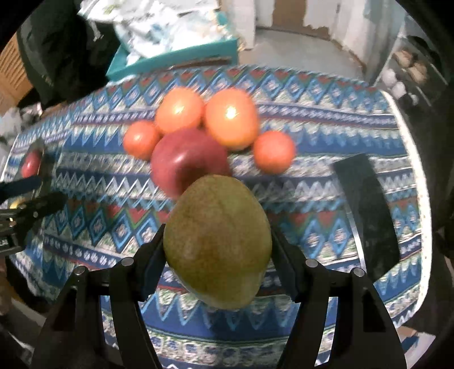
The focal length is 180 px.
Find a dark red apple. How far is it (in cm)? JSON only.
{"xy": [188, 154], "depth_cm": 13.3}
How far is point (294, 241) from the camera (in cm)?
16.3
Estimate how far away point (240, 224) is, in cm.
8.4
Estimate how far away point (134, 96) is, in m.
0.24
